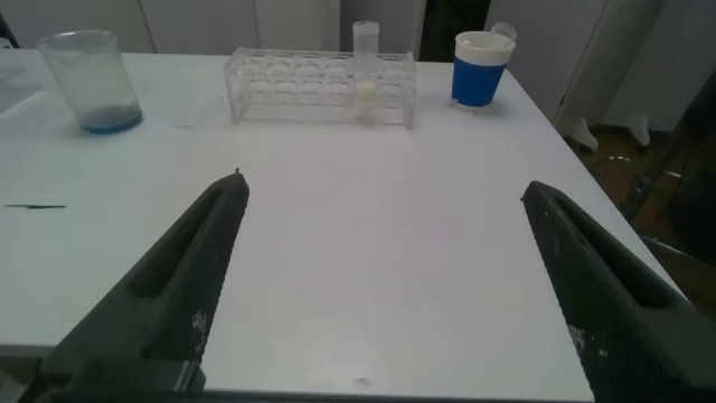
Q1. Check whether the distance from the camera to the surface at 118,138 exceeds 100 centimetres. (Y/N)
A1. N

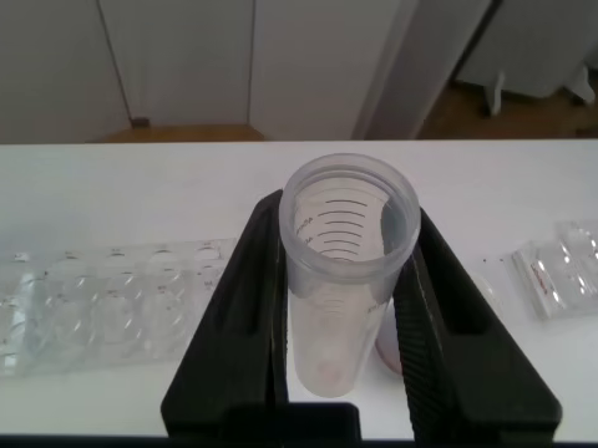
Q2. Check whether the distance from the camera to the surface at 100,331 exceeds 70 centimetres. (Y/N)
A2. N

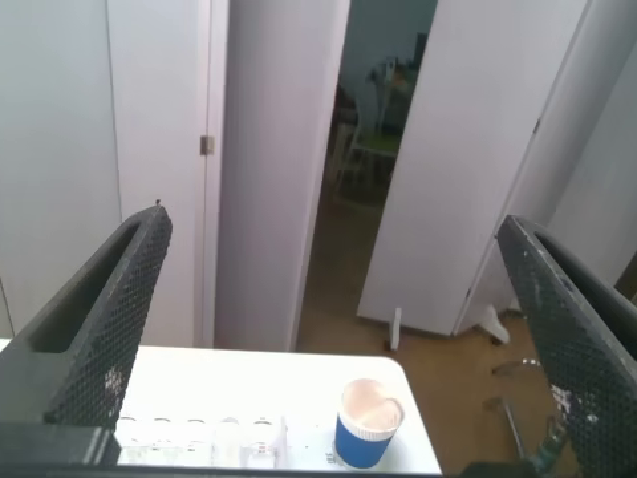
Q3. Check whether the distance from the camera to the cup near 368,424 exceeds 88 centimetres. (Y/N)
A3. N

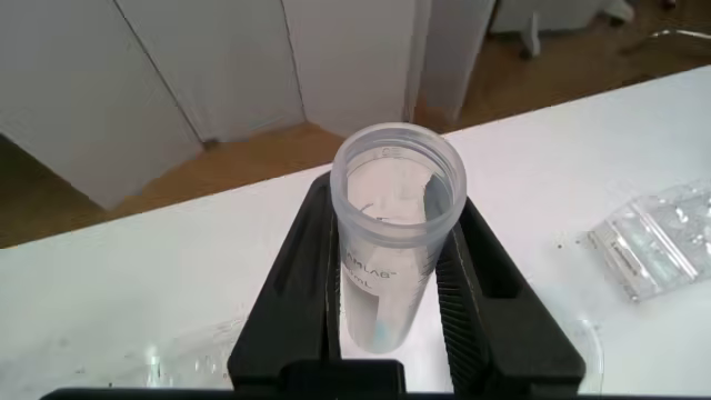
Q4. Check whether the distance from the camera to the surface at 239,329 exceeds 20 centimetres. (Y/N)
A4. Y

